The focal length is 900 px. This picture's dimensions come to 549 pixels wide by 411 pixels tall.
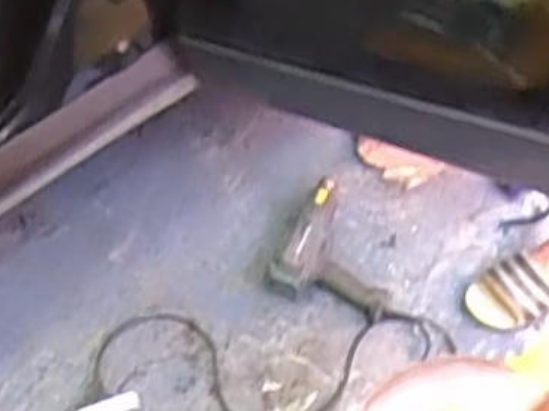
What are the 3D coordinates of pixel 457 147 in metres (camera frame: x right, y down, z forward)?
(0.239, -0.077, 1.179)

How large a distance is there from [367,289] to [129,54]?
21.56 inches

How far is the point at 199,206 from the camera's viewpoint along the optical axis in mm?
1640

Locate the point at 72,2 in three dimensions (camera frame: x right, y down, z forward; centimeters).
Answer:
(-25.6, -25.8, 118.3)

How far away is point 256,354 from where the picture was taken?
4.873ft

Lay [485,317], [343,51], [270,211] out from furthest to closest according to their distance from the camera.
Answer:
[270,211]
[485,317]
[343,51]

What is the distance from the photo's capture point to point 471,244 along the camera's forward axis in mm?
1582

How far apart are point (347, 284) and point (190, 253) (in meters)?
0.283

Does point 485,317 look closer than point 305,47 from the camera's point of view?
No

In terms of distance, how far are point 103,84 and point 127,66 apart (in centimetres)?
6.4

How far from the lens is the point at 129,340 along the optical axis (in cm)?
149.6

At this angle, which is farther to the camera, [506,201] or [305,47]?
[506,201]

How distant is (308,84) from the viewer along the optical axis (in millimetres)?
1212

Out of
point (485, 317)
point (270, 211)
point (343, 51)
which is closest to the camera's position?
point (343, 51)

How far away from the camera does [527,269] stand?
147.3cm

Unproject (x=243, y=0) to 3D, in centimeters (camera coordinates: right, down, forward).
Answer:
(-3.8, -25.1, 112.8)

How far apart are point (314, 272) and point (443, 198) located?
284mm

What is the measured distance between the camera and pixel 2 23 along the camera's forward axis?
1165mm

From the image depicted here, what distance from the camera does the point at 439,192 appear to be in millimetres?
1611

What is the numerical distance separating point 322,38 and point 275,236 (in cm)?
56.1

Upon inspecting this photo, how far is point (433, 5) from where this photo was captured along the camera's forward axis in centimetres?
166.0

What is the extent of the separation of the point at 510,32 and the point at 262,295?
25.52 inches
